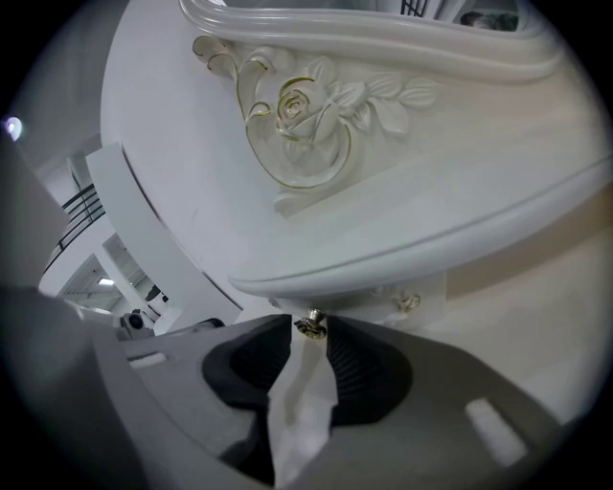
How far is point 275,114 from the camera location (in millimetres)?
131

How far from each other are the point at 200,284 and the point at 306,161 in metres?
0.918

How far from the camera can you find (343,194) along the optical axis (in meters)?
0.161

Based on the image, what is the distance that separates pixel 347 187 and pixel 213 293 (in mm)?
956

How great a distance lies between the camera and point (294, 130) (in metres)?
0.121

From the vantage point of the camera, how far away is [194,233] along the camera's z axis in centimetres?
49.2

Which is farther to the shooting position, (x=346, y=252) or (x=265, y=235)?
(x=265, y=235)

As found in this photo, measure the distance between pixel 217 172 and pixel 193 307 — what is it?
2.647 ft

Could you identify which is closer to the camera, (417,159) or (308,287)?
(308,287)

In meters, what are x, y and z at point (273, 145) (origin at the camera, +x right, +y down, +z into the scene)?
(-0.042, -0.123, 0.156)

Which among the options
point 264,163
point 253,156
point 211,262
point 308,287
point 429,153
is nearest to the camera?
point 308,287

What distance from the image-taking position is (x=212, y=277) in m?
0.750

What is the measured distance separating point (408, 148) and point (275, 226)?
25.1cm

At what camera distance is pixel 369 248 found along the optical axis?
0.049m

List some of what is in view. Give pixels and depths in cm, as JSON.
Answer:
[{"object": "small metal knob", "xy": [309, 325], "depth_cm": 9.9}]

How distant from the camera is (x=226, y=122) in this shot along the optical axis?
7.32 inches

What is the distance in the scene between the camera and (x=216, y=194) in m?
0.303

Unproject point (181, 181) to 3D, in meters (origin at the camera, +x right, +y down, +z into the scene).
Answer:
(-0.377, -0.190, 0.329)
